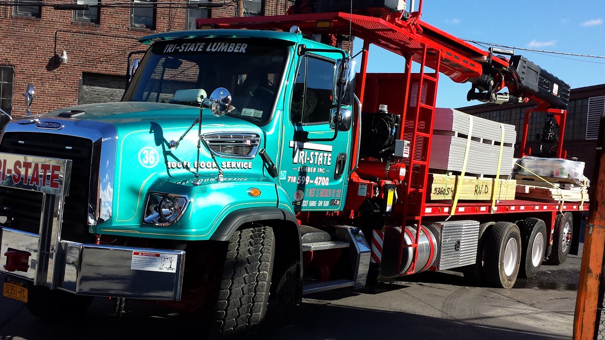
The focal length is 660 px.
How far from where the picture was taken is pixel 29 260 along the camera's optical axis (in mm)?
4747

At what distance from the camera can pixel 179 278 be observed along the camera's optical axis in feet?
15.3

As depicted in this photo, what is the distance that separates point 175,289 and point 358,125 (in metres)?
3.09

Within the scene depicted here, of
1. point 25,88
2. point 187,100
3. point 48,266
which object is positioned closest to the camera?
point 48,266

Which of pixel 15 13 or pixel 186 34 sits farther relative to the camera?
pixel 15 13

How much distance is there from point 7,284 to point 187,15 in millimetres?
16986

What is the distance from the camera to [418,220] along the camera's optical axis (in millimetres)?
7816

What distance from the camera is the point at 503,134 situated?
9.74 meters

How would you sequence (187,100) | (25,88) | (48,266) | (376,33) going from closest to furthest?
(48,266)
(187,100)
(376,33)
(25,88)

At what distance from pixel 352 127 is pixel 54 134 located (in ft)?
10.2

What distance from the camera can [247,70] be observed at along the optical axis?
6.05 m

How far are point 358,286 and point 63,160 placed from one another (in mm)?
3295

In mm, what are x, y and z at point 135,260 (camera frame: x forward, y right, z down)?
(4575, -1157, 631)

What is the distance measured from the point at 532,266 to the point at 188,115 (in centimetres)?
786

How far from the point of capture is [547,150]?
44.8 feet

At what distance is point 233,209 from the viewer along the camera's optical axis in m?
5.03

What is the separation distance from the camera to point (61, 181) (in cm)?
471

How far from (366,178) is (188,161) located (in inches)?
119

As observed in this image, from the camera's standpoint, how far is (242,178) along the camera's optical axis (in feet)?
18.0

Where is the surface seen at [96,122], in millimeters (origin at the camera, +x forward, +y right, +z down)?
(4870, -1522, -348)

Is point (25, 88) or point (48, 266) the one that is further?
point (25, 88)

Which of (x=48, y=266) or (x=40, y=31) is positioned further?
(x=40, y=31)

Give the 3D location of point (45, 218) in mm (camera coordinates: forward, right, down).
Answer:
(4713, -1836, 351)
